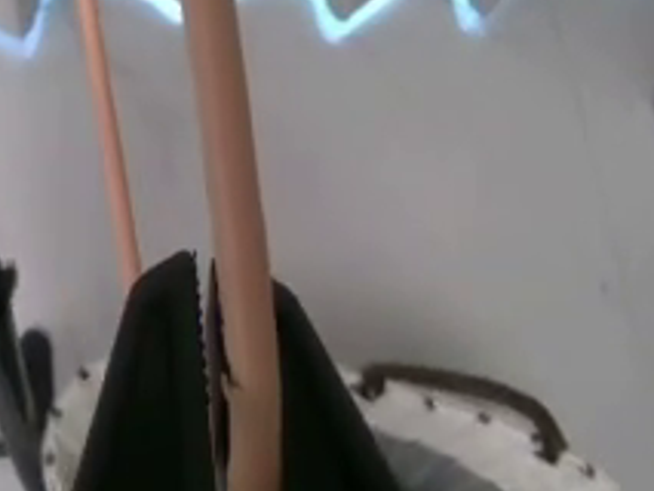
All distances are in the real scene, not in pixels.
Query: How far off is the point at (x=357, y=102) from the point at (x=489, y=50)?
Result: ~0.6ft
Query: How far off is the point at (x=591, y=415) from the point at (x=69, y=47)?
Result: ~2.6ft
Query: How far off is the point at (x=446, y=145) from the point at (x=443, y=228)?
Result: ~0.4ft
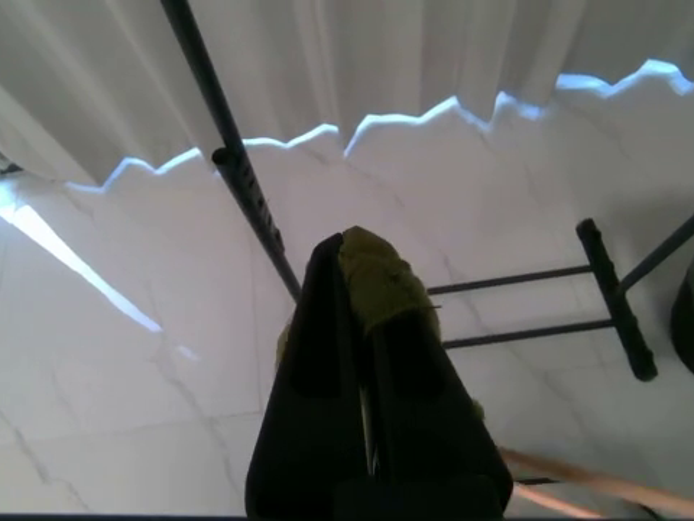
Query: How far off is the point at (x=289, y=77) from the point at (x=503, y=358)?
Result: ~3.0ft
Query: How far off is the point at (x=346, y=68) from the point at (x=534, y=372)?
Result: ~2.9ft
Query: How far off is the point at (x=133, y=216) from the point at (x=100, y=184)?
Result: ~0.6ft
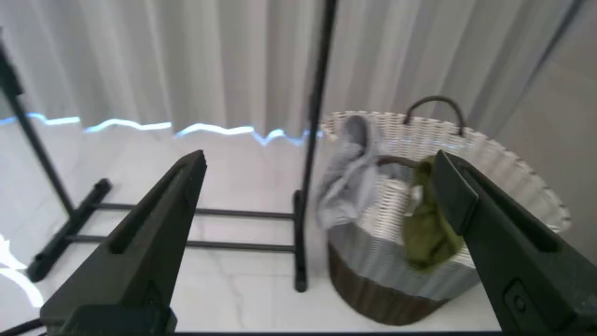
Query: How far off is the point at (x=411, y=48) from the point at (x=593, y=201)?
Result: ~2.7ft
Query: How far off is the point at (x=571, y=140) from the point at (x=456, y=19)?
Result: ~2.0ft
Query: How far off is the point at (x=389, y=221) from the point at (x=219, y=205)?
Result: ~2.2ft
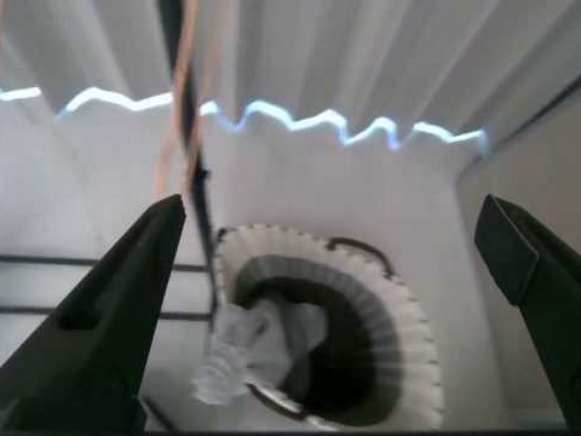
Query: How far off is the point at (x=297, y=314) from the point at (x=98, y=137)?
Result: ~2.9ft
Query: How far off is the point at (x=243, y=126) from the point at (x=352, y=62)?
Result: ~1.5ft
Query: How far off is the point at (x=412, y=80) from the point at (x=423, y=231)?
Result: ~1.7ft
